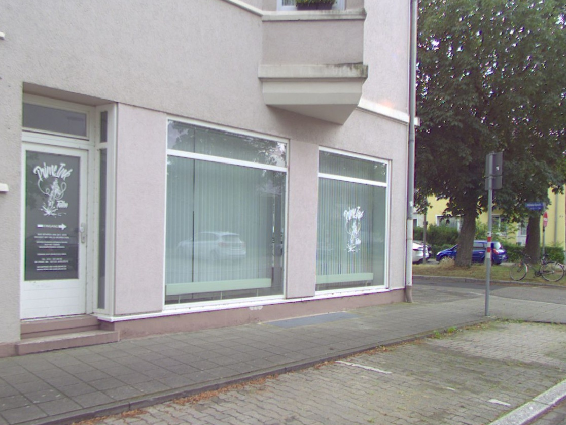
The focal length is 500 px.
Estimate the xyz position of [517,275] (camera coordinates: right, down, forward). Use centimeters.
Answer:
(868, 234, 2033)

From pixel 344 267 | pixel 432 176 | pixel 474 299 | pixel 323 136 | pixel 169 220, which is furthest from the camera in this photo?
pixel 432 176

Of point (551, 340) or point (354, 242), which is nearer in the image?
point (551, 340)

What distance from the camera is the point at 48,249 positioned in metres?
6.01

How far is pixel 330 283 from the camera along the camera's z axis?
10142mm

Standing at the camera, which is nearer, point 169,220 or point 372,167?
point 169,220

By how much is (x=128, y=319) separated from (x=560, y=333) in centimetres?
673

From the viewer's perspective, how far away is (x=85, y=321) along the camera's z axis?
19.8ft

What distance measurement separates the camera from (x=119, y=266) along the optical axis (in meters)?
6.23

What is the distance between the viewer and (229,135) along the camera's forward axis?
8201 mm

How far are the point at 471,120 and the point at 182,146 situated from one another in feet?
46.7

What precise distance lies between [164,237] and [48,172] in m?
1.73

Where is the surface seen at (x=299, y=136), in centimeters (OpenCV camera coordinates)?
(25, -125, 888)

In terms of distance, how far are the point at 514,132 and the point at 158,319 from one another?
2020cm

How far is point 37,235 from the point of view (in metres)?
5.80

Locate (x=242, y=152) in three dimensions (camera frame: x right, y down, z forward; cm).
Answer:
(-68, -95, 840)

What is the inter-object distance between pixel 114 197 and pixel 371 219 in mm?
6545

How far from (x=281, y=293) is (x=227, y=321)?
4.23 ft

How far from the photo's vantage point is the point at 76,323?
5961 millimetres

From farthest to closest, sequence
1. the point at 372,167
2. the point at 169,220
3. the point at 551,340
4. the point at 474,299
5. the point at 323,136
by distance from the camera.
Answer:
the point at 474,299
the point at 372,167
the point at 323,136
the point at 551,340
the point at 169,220

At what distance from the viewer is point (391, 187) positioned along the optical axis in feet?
36.8

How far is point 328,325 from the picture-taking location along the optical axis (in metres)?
8.01

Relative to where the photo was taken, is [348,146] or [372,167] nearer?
[348,146]
